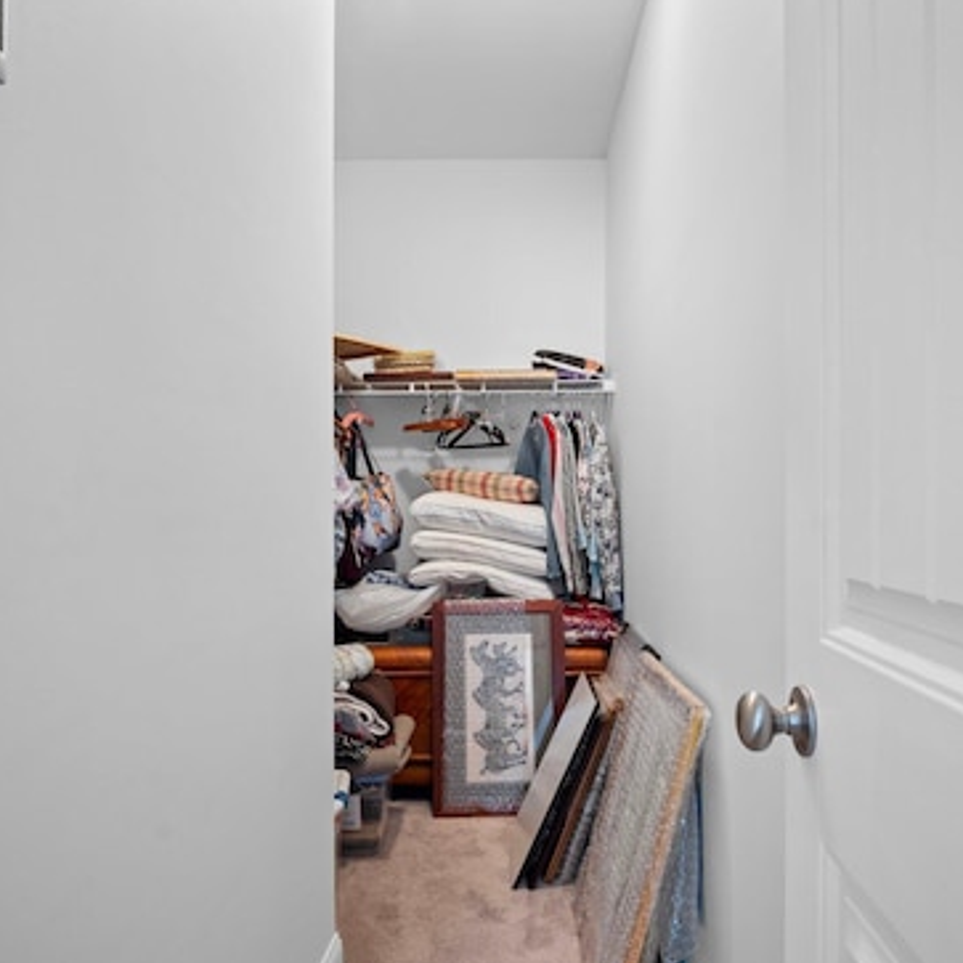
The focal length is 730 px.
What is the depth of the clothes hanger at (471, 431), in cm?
331.1
